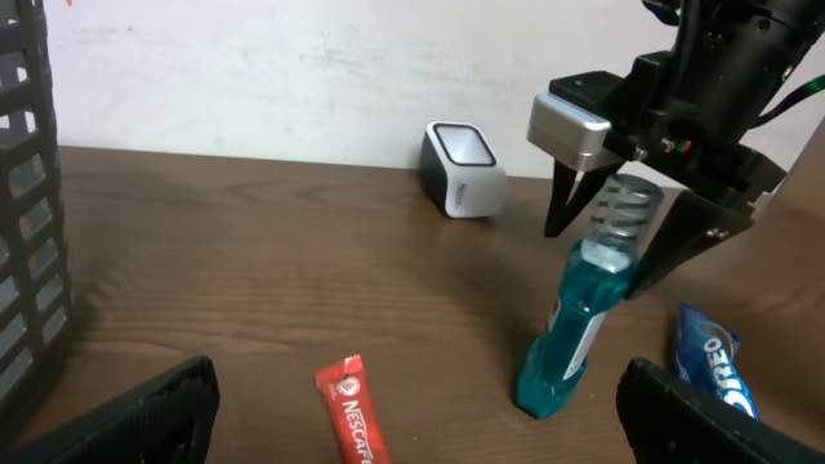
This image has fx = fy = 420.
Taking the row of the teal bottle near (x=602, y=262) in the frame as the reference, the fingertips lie below it.
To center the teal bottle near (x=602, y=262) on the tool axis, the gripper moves 10.8 cm to the right and 4.9 cm down.
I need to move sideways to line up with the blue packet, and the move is 23.5 cm to the right.
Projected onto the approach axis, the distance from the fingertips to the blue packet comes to 19.2 cm.
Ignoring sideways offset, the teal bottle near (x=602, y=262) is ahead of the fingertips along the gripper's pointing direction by 13.8 cm.
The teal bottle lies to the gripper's right.
